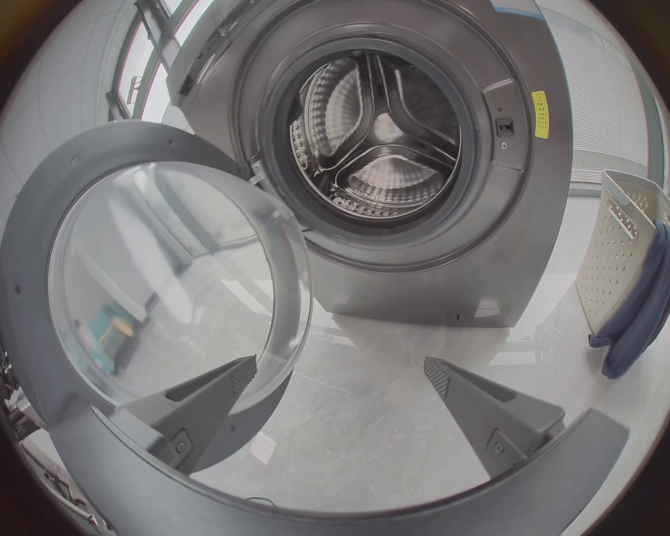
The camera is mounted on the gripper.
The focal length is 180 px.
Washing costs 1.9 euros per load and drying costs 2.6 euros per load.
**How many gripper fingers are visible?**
Two.

**Give me the difference in range between the spot at (302, 154) and the drum at (377, 133), the first being farther. No need to be exact.**
9 centimetres

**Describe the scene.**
A grey front-loading washing machine stands with its round door wide open and its metal drum looking empty. To the right is a cream basket with holes, with a dark blue cloth hanging over its side. The floor is pale and shiny, and a gripper is in the foreground.

**Which of the spot at (408, 191) and the spot at (465, 202) is at the front, depth-wise?**
the spot at (465, 202)

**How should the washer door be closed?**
Swing it gently on its hinge until it latches.

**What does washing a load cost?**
1.9 euros.

**Distance from the spot at (465, 202) to the drum at (377, 133)? No need to be exact.**
34 centimetres

